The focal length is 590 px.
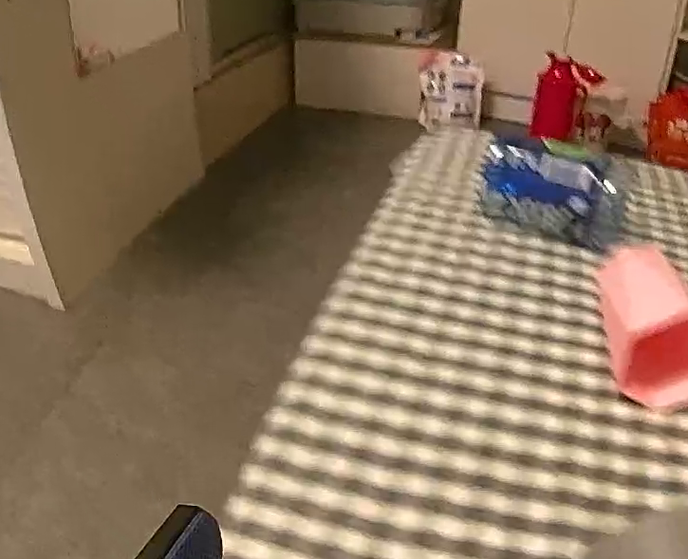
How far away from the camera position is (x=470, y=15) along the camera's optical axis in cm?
177.8

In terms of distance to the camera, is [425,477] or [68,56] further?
[68,56]

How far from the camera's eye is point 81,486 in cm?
84.1

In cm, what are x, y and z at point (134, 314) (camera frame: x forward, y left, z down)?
(117.1, 44.2, 6.3)

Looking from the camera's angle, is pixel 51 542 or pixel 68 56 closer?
pixel 51 542

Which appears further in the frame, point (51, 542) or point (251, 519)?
point (51, 542)

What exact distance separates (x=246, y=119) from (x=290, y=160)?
28.1 cm

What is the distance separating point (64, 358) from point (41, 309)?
198mm

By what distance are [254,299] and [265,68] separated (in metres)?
1.012

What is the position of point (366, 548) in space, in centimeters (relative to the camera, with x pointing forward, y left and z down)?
(24.1, -0.7, 11.9)

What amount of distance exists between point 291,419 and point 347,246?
103.9cm

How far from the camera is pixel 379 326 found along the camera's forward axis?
35.7 centimetres

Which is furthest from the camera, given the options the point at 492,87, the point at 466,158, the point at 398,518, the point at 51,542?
the point at 492,87

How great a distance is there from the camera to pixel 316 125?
1.914 m

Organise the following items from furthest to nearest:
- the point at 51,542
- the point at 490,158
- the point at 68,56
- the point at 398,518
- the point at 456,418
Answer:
the point at 68,56 → the point at 51,542 → the point at 490,158 → the point at 456,418 → the point at 398,518

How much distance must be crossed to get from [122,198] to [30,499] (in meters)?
0.742

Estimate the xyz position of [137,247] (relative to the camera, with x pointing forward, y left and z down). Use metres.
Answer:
(1.373, 0.510, -0.087)

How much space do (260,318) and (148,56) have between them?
27.86 inches

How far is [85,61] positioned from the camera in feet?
3.596

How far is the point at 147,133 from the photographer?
4.482 ft

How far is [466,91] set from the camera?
179.0 centimetres

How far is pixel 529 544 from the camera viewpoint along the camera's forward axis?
0.235 m

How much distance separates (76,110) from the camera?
3.640 ft
